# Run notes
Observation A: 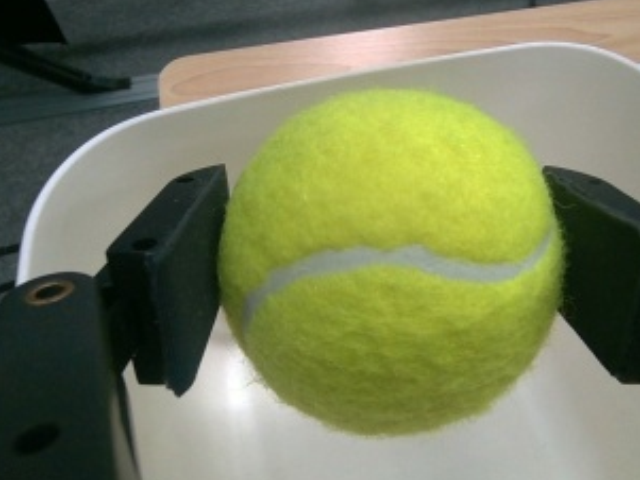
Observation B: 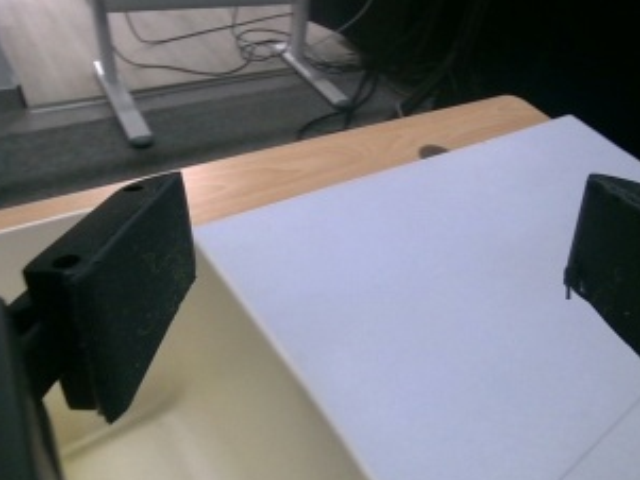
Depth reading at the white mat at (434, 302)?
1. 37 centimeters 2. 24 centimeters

1

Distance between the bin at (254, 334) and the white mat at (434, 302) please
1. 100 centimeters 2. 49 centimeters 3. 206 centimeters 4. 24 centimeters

4

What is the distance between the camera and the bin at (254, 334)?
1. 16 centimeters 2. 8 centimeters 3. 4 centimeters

1

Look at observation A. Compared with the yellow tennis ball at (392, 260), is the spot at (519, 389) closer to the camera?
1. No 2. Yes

1

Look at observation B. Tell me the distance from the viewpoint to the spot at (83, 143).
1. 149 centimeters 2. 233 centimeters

1

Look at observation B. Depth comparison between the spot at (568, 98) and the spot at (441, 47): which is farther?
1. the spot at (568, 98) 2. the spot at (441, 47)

2

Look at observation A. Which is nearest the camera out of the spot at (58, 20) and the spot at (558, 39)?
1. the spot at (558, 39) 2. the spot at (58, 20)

1

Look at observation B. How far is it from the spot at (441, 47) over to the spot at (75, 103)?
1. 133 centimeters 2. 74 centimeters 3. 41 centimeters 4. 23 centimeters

1

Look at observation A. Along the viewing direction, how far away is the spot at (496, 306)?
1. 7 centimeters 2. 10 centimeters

1

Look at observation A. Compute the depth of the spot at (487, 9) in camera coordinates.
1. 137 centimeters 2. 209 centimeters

1

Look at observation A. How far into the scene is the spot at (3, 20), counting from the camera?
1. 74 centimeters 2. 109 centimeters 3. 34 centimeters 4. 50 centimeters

2

